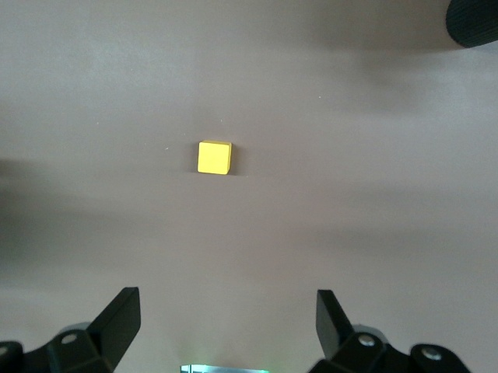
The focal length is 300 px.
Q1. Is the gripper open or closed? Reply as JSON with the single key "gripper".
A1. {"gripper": "open"}

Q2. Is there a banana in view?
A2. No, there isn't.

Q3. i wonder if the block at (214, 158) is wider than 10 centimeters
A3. No

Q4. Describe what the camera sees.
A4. A small yellow block sits on a plain, pale grey surface. Two black gripper fingers reach in from the bottom corners, with a thin strip of something pale green between them at the bottom edge. Part of a dark, textured object shows in the top right corner.

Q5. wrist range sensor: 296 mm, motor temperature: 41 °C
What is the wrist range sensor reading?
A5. The wrist range sensor reads 296 mm.

